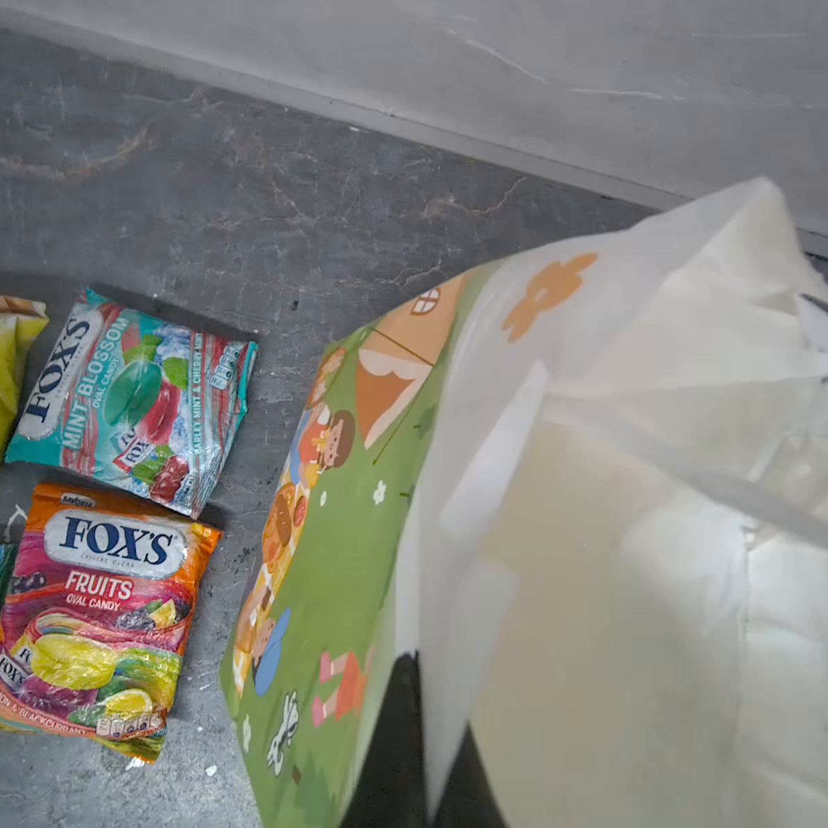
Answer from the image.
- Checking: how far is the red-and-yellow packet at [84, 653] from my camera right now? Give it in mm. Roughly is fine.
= 309
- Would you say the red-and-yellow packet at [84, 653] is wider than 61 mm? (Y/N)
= Y
